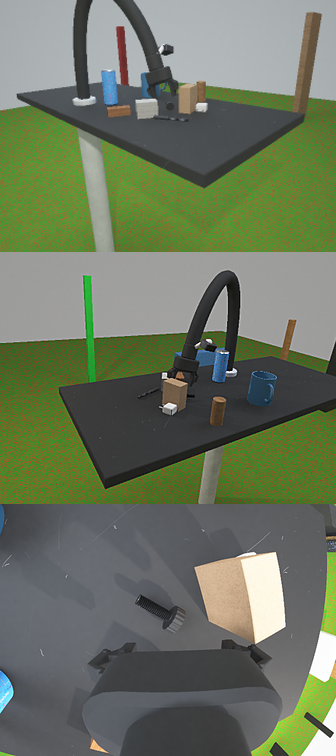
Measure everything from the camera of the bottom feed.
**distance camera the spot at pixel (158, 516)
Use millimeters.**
163

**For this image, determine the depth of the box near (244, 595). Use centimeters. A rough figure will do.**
12

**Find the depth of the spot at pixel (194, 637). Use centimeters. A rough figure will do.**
21

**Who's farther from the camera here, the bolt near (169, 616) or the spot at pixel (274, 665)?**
spot at pixel (274, 665)

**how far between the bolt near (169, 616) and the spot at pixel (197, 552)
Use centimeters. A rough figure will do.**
8

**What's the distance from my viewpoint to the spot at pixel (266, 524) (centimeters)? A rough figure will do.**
20

